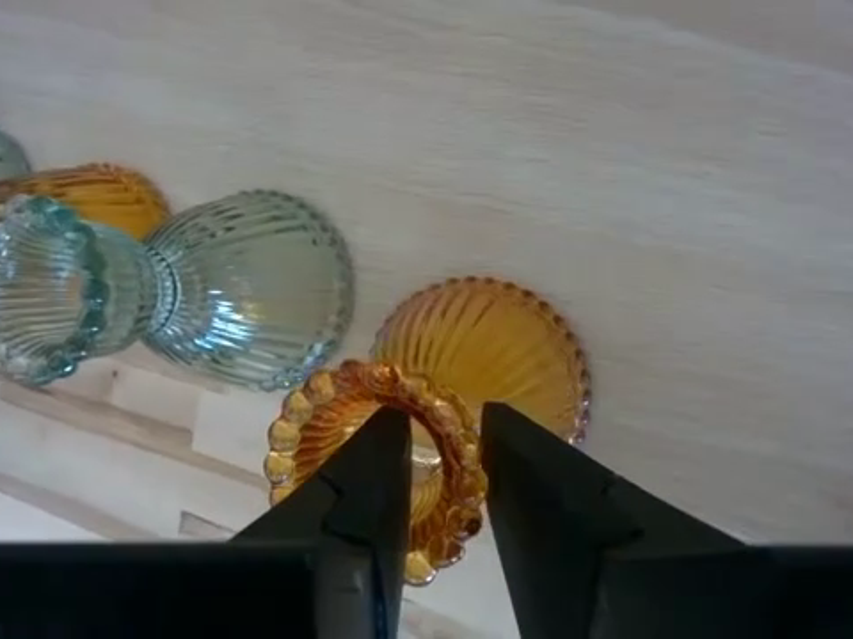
Checking the pale greenish holder @ (230, 291) against the amber ribbed holder @ (107, 192), the one nearer my gripper is the pale greenish holder.
